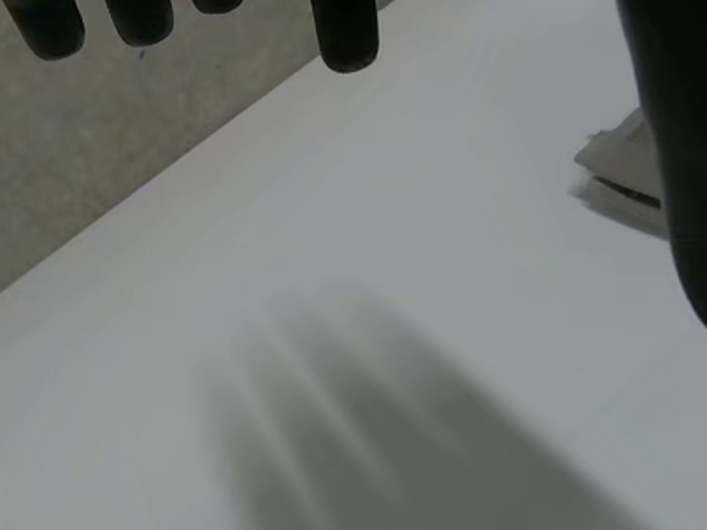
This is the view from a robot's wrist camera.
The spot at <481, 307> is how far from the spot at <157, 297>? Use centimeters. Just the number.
25.9
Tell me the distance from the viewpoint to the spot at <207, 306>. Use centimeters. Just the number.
43.4
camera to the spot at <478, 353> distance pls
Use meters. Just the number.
0.289
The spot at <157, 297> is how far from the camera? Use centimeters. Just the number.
48.0
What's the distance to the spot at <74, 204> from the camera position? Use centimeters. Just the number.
64.7
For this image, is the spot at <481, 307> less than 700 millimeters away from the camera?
Yes.
